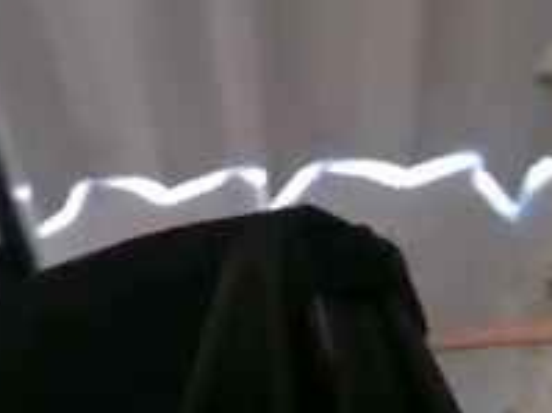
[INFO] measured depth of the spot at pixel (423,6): 125.3 cm
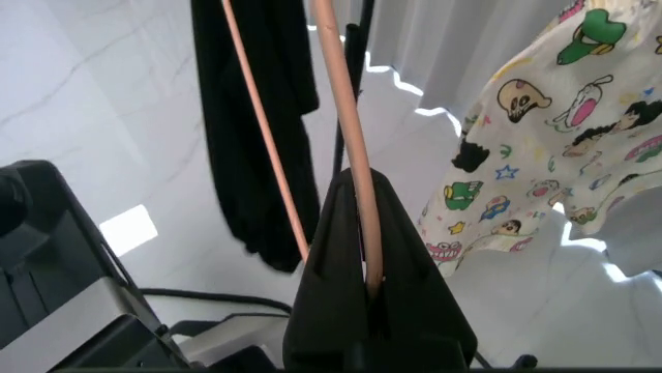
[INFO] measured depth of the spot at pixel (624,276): 110.3 cm
